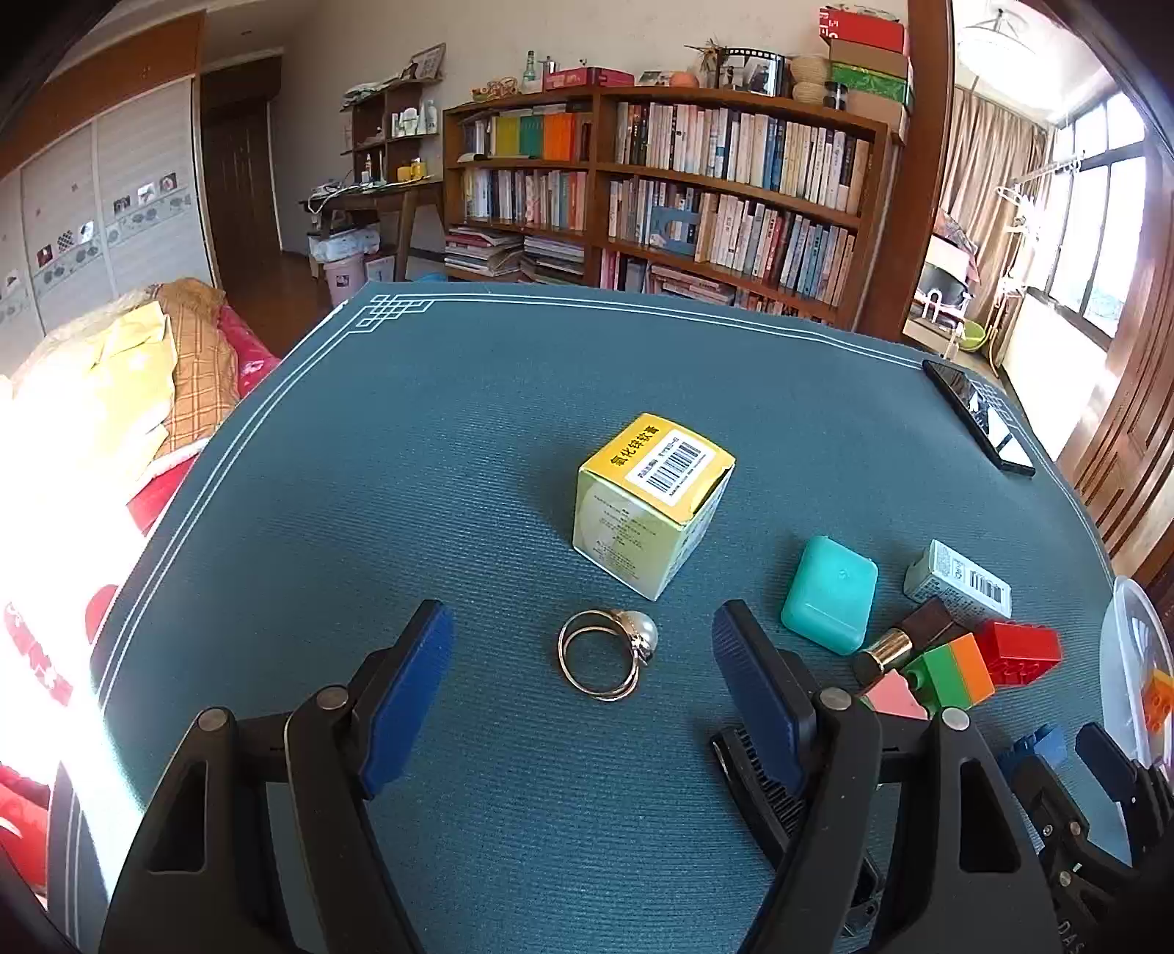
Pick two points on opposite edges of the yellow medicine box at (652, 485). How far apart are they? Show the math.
Physical size ≈ 6.6 cm
Edge pixels: (599, 566), (689, 430)
Apparent size = √((689 − 599)² + (566 − 430)²) = 163 px
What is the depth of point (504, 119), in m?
1.254
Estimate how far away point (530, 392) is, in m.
0.281
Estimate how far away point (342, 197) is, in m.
1.599
